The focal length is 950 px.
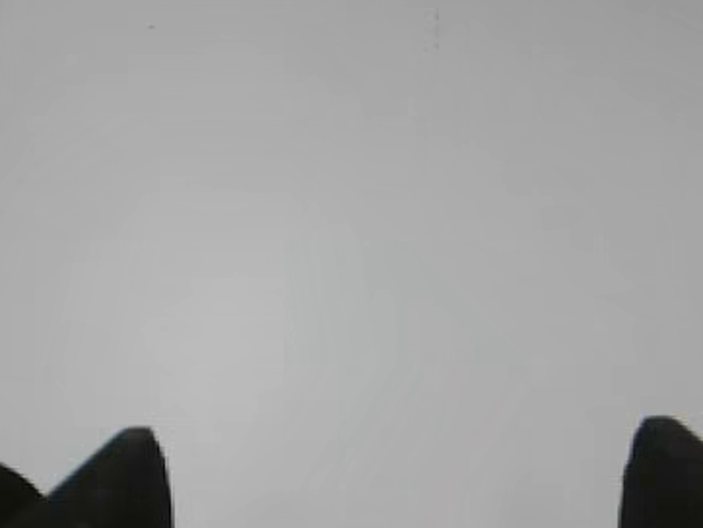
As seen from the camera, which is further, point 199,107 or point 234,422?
point 199,107

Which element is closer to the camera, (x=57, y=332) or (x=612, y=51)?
(x=57, y=332)

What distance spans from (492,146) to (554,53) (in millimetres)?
52

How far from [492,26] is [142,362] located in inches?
7.65

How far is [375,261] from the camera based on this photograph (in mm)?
350

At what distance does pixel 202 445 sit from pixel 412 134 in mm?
143

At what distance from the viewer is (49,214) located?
1.196 feet

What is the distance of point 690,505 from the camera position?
9.5cm

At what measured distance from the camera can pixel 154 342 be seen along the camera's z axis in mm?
341

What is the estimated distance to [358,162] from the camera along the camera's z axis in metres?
0.369

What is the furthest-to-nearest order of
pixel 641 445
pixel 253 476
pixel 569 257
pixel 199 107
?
pixel 199 107 > pixel 569 257 > pixel 253 476 > pixel 641 445

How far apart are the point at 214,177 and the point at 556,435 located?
16.0cm

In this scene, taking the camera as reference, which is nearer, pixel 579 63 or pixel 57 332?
pixel 57 332

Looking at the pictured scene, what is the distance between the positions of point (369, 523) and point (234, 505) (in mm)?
45

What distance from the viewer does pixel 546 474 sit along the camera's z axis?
1.029ft

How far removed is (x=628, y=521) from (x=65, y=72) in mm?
331

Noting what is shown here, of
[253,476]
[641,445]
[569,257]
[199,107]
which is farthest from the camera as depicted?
[199,107]

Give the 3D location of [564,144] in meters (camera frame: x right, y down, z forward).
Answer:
(0.083, -0.046, 0.368)

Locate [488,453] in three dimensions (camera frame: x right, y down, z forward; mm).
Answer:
(46, 64, 317)

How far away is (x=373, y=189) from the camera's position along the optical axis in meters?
0.363

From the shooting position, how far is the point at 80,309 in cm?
34.7

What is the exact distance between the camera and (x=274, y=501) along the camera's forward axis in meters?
0.314

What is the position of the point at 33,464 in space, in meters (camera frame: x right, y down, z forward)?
(-0.105, 0.067, 0.324)
